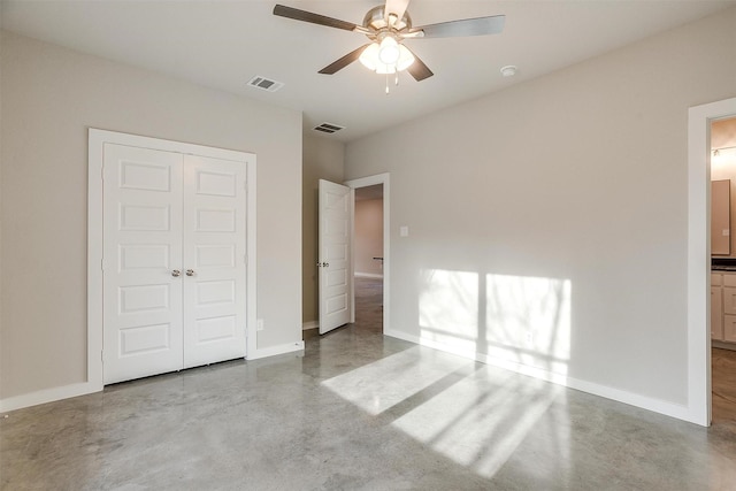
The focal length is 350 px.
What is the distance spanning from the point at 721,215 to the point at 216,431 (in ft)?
19.8

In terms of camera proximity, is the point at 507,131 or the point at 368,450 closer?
the point at 368,450

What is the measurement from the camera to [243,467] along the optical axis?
200 cm

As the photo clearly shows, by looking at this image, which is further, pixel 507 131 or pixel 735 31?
pixel 507 131

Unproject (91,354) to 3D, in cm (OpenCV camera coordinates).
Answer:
(-234, 92, 297)

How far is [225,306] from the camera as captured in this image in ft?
12.2

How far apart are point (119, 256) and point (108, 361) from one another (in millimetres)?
914

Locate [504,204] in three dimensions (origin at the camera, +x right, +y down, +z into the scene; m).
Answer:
(1.40, -0.43, 3.62)

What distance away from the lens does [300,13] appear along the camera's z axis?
189 cm

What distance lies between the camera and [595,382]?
296cm

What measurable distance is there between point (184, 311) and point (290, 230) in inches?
55.5

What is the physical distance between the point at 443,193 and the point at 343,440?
9.49 ft

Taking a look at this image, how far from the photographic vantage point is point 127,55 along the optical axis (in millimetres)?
2992

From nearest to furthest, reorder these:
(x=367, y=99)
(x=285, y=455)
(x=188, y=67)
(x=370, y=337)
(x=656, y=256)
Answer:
1. (x=285, y=455)
2. (x=656, y=256)
3. (x=188, y=67)
4. (x=367, y=99)
5. (x=370, y=337)

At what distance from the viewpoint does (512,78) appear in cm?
334

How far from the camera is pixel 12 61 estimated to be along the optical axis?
2.66 metres

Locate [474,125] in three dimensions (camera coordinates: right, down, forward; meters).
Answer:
(1.17, -1.32, 3.87)

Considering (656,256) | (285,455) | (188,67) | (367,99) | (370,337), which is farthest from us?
(370,337)

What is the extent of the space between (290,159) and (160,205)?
4.93 ft

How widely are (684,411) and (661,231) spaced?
1.29 meters

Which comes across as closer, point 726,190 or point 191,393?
point 191,393

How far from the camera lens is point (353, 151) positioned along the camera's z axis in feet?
17.9

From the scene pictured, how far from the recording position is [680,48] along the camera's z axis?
2557 millimetres
